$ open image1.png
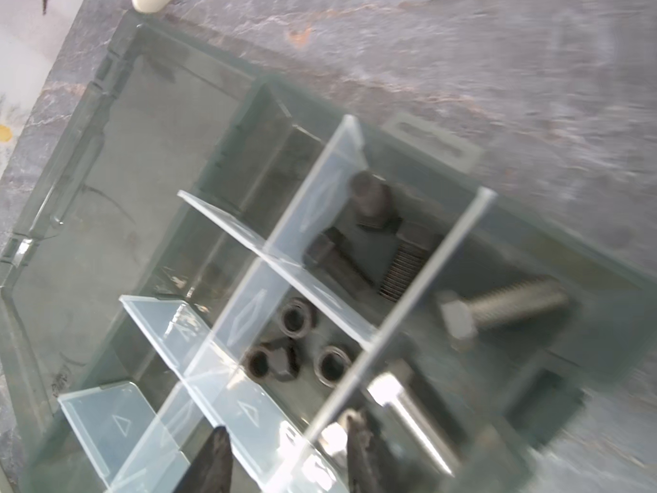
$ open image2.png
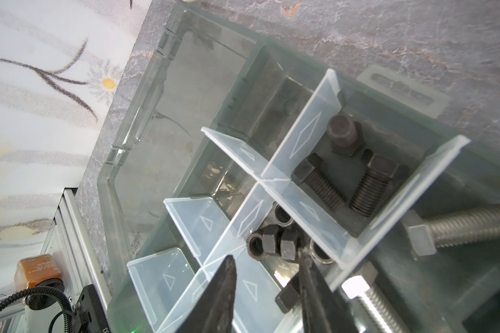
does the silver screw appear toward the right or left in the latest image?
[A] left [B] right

[B] right

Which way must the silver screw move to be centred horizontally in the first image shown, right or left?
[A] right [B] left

[B] left

